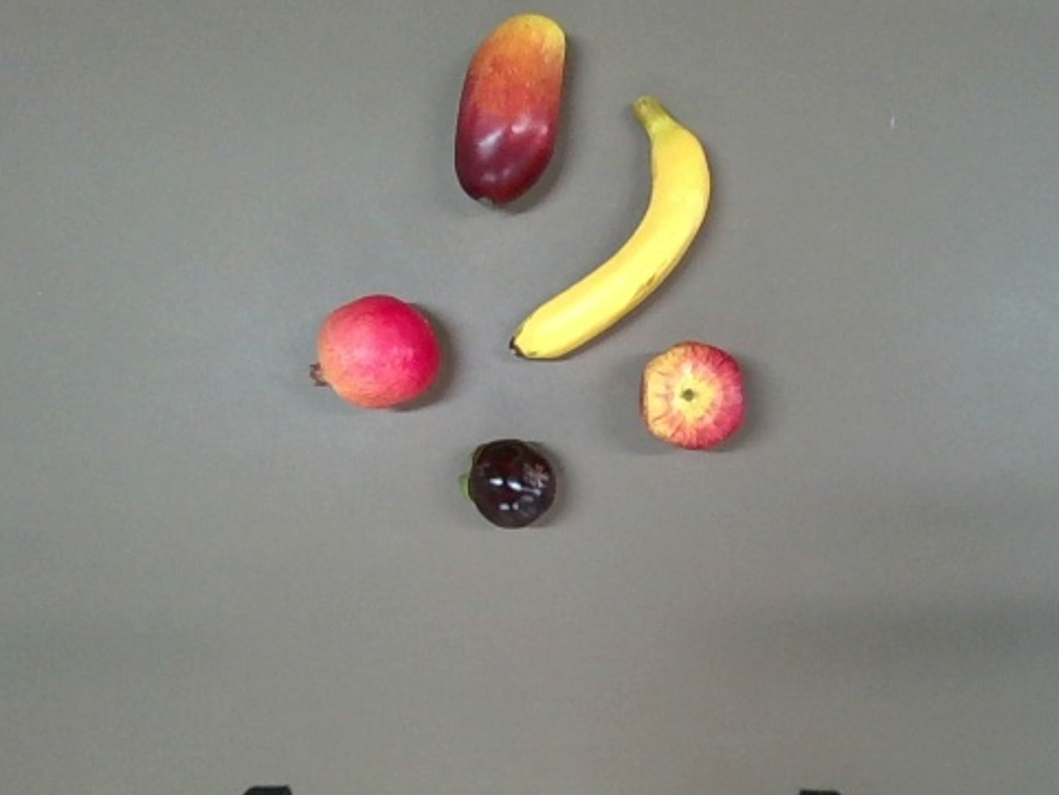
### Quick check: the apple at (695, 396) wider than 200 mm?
No.

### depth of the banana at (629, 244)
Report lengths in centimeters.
55.8 cm.

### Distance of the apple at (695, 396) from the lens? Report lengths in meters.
0.537 m.

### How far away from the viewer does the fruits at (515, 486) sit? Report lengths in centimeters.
56.6 cm.

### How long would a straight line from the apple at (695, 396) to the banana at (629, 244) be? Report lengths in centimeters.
11.2 cm.

